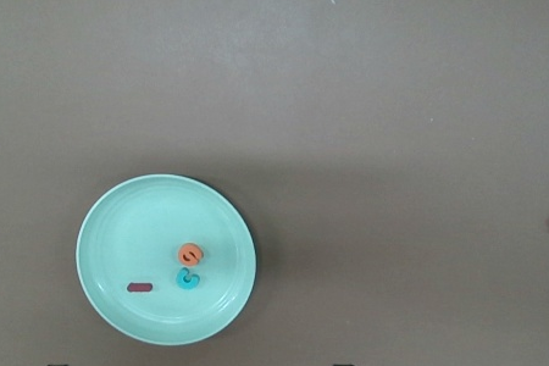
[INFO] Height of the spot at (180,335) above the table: 2.1 centimetres
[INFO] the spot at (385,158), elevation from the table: 0.0 centimetres
